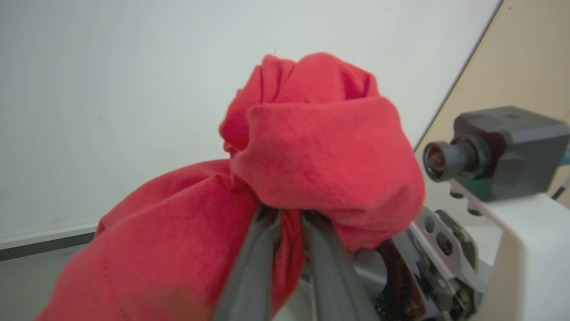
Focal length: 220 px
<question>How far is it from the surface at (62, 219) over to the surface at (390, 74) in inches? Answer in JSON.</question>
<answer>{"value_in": 49.9}</answer>
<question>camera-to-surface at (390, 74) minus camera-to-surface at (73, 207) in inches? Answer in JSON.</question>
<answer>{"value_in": 17.3}</answer>
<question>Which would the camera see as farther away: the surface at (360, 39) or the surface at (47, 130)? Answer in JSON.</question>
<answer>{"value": "surface at (360, 39)"}</answer>
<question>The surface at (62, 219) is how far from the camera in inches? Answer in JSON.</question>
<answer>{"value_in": 20.6}</answer>
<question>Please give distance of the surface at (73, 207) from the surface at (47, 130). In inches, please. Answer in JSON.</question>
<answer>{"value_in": 8.3}</answer>
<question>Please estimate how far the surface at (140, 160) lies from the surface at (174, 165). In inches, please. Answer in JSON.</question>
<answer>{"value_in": 3.5}</answer>
